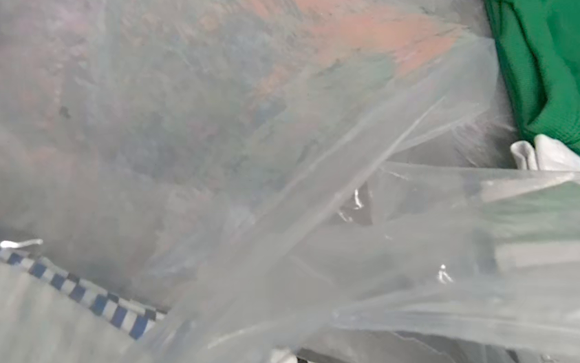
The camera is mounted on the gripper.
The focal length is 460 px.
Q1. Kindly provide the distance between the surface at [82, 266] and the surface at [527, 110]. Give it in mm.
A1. 312

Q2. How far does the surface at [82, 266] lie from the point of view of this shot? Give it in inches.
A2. 7.6

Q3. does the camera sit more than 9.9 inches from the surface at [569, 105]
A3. Yes.

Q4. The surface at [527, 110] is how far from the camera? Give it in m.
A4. 0.365

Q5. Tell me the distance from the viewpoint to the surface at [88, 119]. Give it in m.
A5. 0.228

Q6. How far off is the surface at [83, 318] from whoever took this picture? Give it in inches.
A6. 7.2

